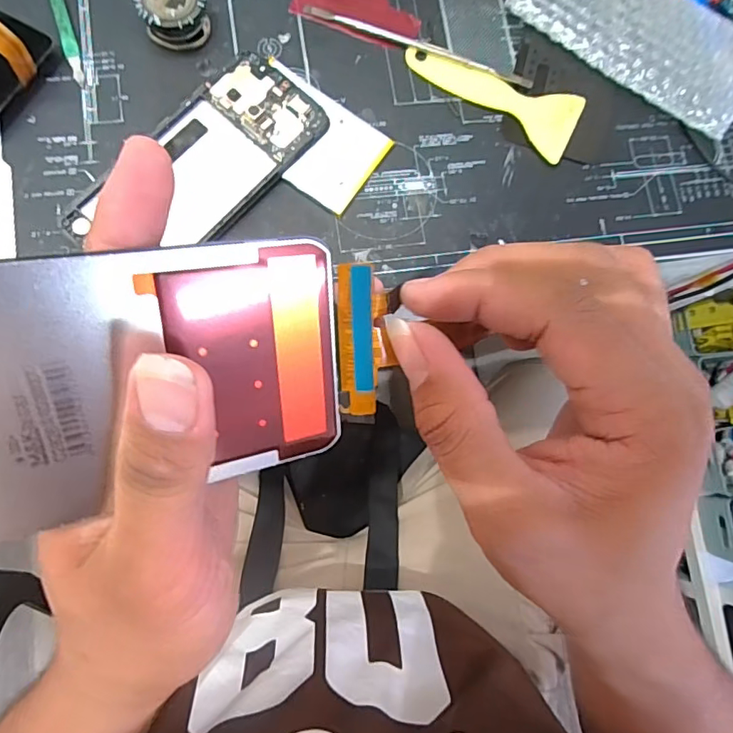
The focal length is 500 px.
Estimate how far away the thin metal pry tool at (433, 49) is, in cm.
33.8
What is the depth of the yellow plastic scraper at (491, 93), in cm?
33.7
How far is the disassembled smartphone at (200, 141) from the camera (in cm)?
30.3
